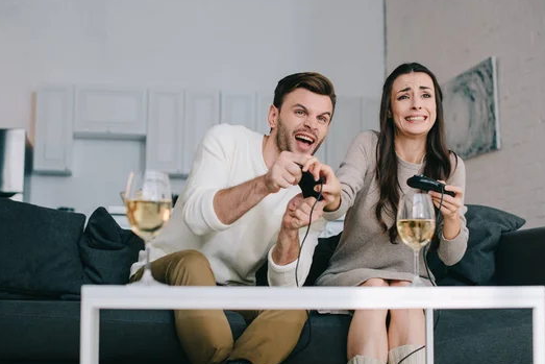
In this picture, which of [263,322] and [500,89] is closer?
[263,322]

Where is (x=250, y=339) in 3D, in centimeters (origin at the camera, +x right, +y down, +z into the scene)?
(-5, 37, 165)

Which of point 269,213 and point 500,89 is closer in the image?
point 269,213

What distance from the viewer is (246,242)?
6.88 ft

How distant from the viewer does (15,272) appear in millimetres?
2325

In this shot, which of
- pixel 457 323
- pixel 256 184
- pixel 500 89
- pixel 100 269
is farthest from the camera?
pixel 500 89

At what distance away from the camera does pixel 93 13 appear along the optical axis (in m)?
6.35

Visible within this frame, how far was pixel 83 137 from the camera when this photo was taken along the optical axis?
608 cm

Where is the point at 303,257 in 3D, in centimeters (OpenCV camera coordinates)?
(9, 21, 200)

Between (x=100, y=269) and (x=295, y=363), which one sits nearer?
(x=295, y=363)

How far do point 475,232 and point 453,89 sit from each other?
119 inches

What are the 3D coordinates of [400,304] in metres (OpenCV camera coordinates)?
(0.21, 0.20, 1.14)

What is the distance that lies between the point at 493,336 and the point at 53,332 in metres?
1.24

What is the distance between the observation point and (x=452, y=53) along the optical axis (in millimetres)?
5367

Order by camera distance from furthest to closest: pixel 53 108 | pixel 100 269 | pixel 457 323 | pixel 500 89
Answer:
pixel 53 108
pixel 500 89
pixel 100 269
pixel 457 323

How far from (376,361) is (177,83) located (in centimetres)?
496

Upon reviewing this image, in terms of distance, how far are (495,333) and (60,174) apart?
4.75 meters

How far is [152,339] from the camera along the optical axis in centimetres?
191

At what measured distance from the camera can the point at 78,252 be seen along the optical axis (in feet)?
8.19

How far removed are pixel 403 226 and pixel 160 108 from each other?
480 centimetres

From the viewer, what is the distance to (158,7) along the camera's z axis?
649 centimetres

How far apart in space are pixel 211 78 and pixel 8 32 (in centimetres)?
182

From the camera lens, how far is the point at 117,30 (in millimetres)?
6361
